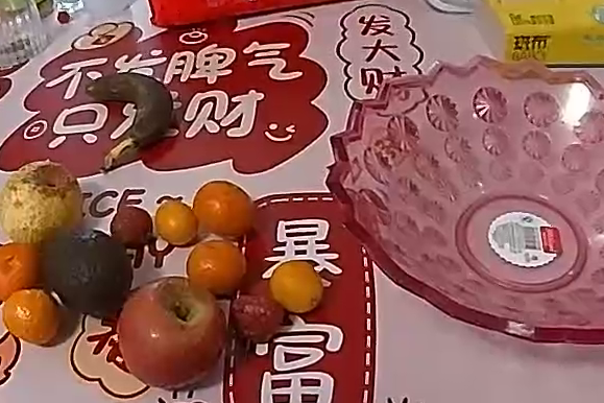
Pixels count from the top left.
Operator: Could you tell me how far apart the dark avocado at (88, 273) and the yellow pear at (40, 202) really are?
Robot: approximately 87 mm
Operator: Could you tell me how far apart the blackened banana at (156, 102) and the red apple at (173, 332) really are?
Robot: approximately 282 mm
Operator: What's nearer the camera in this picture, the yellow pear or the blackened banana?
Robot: the yellow pear
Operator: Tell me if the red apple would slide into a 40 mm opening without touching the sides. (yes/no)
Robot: no
